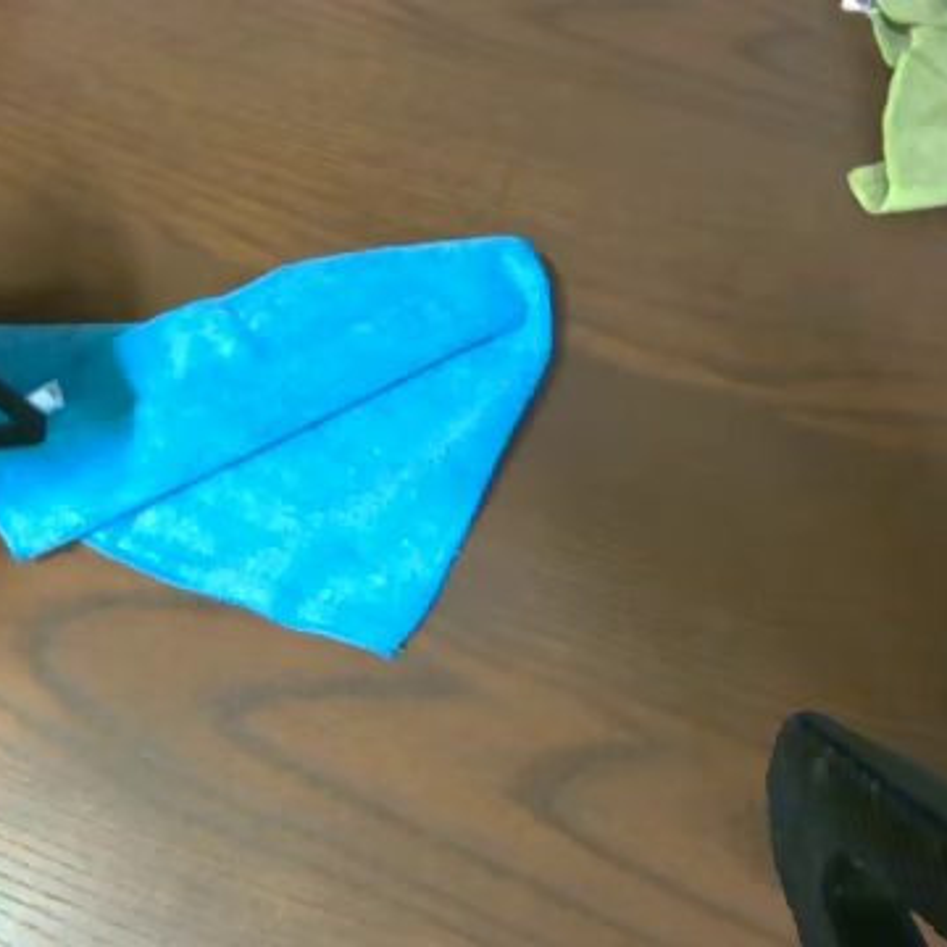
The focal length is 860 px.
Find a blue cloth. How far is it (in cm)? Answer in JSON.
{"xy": [264, 459], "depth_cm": 41.8}
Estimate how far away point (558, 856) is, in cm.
34.8
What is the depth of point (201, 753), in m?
0.368
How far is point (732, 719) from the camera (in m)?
0.368
